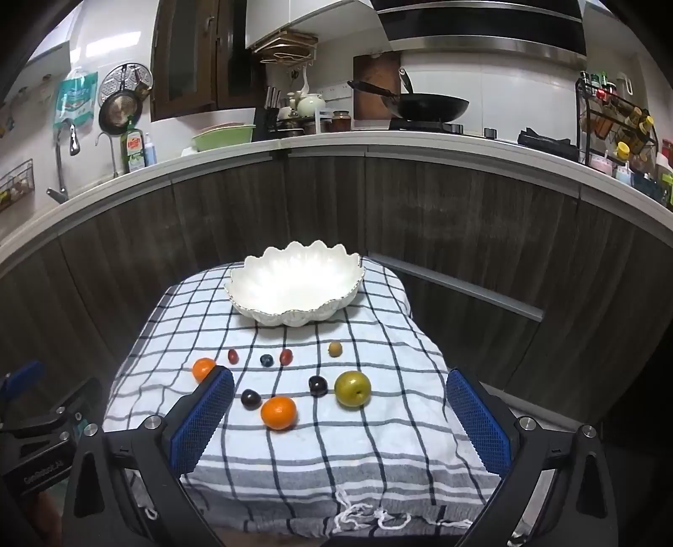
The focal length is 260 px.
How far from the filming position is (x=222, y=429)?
0.283 meters

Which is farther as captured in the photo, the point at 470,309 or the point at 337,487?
the point at 470,309

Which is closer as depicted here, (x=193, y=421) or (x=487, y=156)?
(x=193, y=421)

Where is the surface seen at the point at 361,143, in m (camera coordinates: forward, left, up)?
(0.643, -0.060, 0.408)

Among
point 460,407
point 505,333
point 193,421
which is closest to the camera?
point 193,421

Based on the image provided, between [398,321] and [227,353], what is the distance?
31.1 centimetres

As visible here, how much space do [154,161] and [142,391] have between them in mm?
1060

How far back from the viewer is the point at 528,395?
25.22 inches

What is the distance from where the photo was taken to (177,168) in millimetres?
591

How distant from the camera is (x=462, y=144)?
0.474 m

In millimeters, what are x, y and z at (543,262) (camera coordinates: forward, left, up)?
(484, -492, 66)

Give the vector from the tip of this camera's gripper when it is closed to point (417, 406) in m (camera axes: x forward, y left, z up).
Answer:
(0.166, -0.096, -0.111)

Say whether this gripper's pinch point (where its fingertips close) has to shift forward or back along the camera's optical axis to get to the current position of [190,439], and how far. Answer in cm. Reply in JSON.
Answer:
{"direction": "back", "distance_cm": 6.5}

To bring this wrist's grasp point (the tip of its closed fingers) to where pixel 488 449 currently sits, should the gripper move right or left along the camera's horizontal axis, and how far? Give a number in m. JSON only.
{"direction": "right", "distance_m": 0.049}

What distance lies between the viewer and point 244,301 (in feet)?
1.669

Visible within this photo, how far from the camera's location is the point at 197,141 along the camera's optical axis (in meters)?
0.931

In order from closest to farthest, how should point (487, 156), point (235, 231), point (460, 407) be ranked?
point (460, 407) < point (487, 156) < point (235, 231)

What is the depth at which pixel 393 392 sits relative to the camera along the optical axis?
331mm

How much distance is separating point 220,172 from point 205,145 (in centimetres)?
40.4

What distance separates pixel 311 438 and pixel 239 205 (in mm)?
798

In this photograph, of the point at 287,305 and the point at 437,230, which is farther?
the point at 437,230

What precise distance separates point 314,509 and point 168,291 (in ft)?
2.017

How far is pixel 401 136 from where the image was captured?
56.1 centimetres

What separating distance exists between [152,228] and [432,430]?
0.832 meters

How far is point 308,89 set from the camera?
112.7cm

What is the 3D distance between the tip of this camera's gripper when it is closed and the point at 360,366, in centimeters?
26.6

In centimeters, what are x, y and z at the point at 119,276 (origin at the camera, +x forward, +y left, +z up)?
(56.0, 65.4, 3.9)
